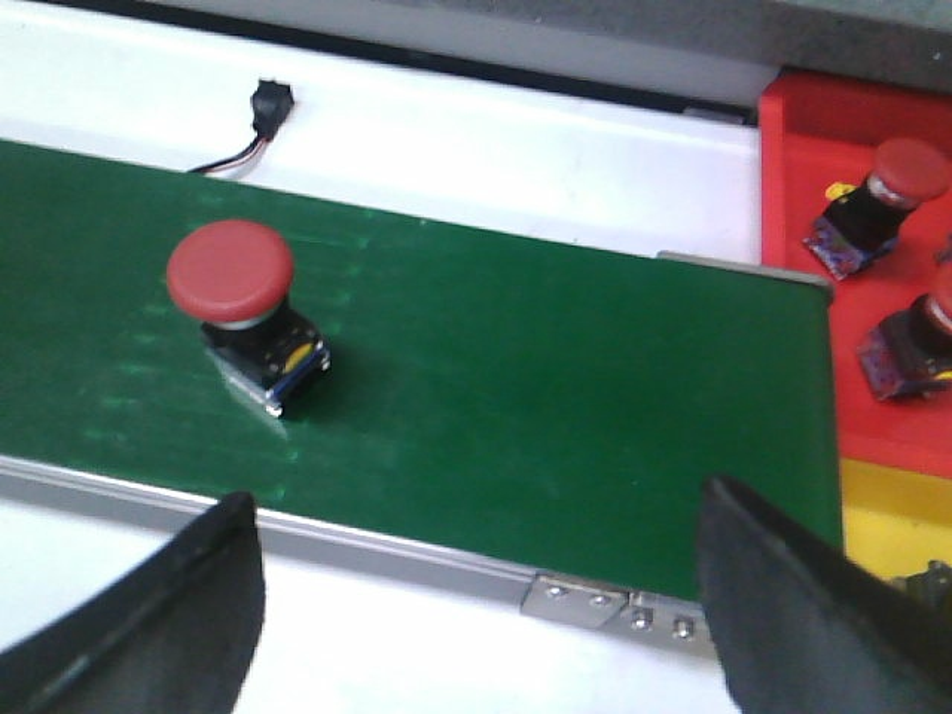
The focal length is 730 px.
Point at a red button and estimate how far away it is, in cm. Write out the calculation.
Pixel: (229, 274)
Edge pixels: (167, 271), (292, 271)
Size in the image = 292 - 167 = 125 px
Real size ≈ 3.7 cm
Distance from the camera = focal length × real size / size in the image = 730 × 3.7 / 125 = 21.6 cm
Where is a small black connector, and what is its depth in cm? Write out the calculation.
Pixel: (272, 100)
Edge pixels: (256, 133), (280, 84)
Size in the image = √((280 - 256)² + (133 - 84)²) = 55 px
Real size ≈ 3.5 cm
Distance from the camera = focal length × real size / size in the image = 730 × 3.5 / 55 = 46.5 cm
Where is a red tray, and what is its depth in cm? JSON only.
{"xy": [824, 122], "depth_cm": 45.3}
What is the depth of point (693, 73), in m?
0.453
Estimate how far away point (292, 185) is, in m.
0.429
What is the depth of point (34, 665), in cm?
6.9
